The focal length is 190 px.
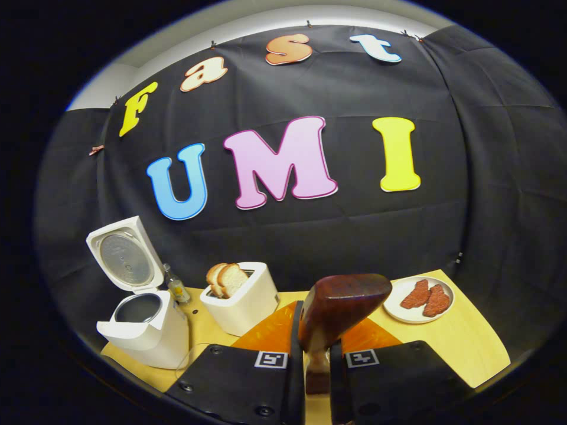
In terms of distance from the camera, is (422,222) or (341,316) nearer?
(341,316)

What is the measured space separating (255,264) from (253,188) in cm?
28.9

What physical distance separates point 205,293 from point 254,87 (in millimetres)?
791

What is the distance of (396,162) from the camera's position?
1.800 ft

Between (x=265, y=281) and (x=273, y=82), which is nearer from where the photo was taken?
(x=265, y=281)

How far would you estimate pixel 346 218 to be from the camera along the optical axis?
616mm

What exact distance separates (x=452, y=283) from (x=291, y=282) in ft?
1.904

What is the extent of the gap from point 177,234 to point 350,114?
86.2 cm

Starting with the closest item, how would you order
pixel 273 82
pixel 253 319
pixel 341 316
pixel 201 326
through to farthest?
pixel 341 316
pixel 253 319
pixel 201 326
pixel 273 82

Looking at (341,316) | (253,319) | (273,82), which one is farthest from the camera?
(273,82)

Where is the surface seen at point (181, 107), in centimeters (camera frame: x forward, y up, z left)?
(61.2, 51.1, 47.1)

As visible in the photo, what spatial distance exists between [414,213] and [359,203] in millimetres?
219

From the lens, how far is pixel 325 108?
1.827ft

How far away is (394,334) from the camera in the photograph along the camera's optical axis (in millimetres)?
286

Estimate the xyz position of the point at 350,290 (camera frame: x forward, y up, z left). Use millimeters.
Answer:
(61, -32, -23)

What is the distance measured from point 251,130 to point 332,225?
472 millimetres

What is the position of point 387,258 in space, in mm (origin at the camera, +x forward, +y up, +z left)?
(618, -197, -384)

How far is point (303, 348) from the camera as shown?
79 millimetres

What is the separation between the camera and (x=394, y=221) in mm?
589

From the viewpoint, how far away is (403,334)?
0.898ft

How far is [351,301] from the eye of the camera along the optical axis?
58 millimetres

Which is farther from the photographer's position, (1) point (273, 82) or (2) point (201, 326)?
(1) point (273, 82)

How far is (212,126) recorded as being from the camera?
0.626 m
